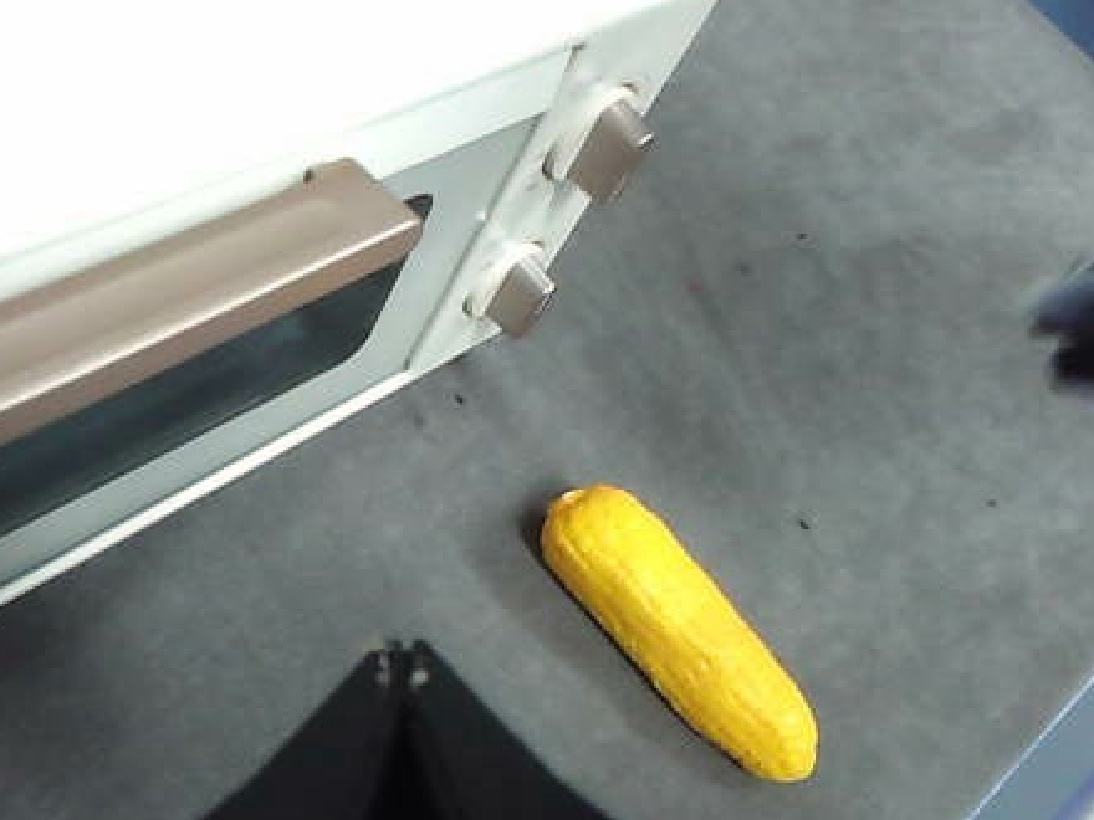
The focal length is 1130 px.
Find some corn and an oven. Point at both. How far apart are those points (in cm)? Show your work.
Corn: pixel (680, 629), depth ≈ 42.9 cm
Oven: pixel (85, 55), depth ≈ 24.8 cm
Gap across the image ≈ 23.4 cm
Depth gap = 42.9 − 24.8 = 18.1 cm
Total distance = √(gap across the image² + depth gap²) = √(23.4² + 18.1²) = 29.6 cm
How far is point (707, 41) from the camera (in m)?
0.694
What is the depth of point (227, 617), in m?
0.412
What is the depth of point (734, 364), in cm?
55.5
